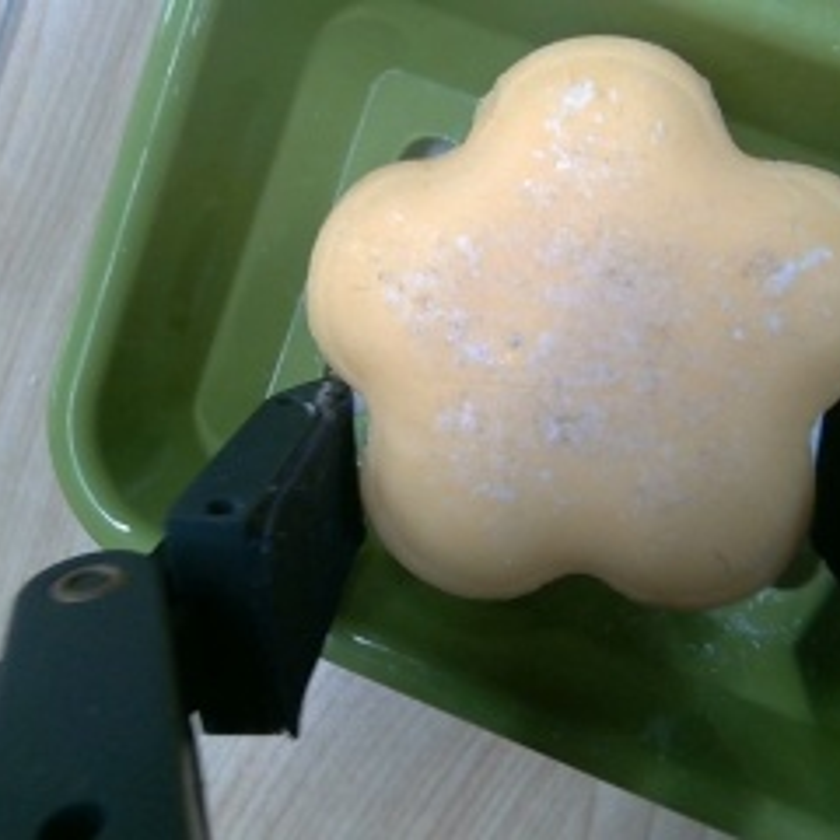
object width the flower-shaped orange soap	5 centimetres
